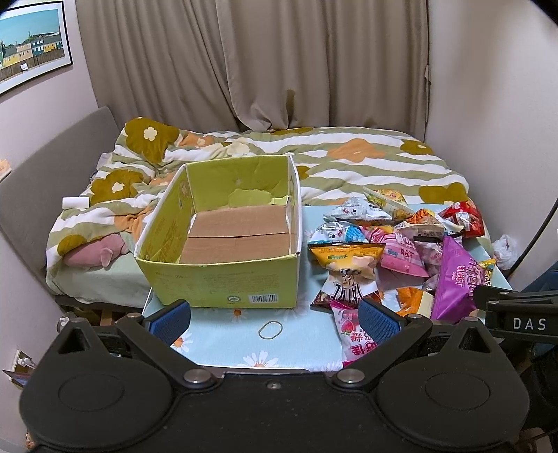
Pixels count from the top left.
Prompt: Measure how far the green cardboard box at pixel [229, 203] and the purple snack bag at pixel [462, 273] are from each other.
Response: Around 50.8 centimetres.

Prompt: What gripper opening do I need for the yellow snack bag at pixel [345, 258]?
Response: Around 5.0 centimetres.

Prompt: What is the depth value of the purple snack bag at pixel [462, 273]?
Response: Around 29.9 centimetres.

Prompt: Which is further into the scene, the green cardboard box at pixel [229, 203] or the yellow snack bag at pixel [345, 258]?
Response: The green cardboard box.

